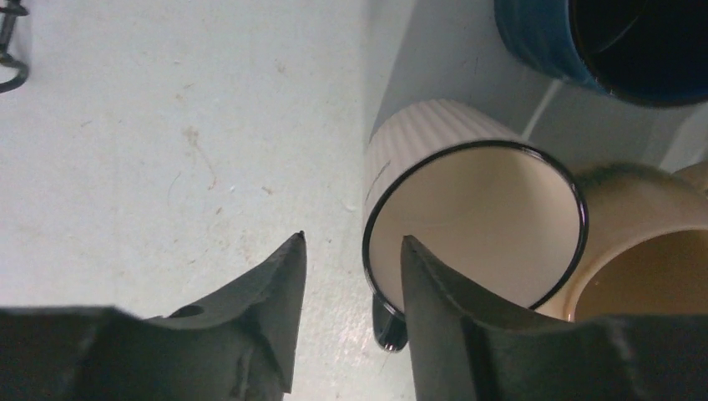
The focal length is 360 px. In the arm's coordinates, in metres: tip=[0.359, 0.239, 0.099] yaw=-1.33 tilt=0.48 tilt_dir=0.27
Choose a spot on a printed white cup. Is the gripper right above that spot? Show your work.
Printed white cup: at (465, 188)
Where the gripper would land: (356, 170)
Error right in the image ≈ 0.070 m
Error up in the image ≈ -0.010 m
Image right, in the arm's axes = (cos(yaw), sin(yaw)) = (cos(-1.33), sin(-1.33)) = (0.238, -0.971)
Image up, in the arm's axes = (-sin(yaw), cos(yaw)) = (0.971, 0.238)
Move = error right × image right + error up × image up = 0.070 × (0.238, -0.971) + (-0.010) × (0.971, 0.238) = (0.007, -0.070) m
New position = tip + move = (0.359, 0.239) + (0.007, -0.070) = (0.366, 0.169) m
Length of the move = √(0.007² + (-0.070)²) = 0.070 m
Lined up (within 0.02 m)? 0.070 ≥ 0.02, so no
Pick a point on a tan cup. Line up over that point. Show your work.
Tan cup: at (640, 275)
Where the gripper would land: (356, 170)
Error right in the image ≈ 0.172 m
Error up in the image ≈ -0.051 m
Image right, in the arm's axes = (cos(yaw), sin(yaw)) = (cos(-1.33), sin(-1.33)) = (0.238, -0.971)
Image up, in the arm's axes = (-sin(yaw), cos(yaw)) = (0.971, 0.238)
Move = error right × image right + error up × image up = 0.172 × (0.238, -0.971) + (-0.051) × (0.971, 0.238) = (-0.009, -0.179) m
New position = tip + move = (0.359, 0.239) + (-0.009, -0.179) = (0.350, 0.060) m
Length of the move = √((-0.009)² + (-0.179)²) = 0.179 m
Lined up before the move (within 0.02 m)? 0.179 ≥ 0.02, so no
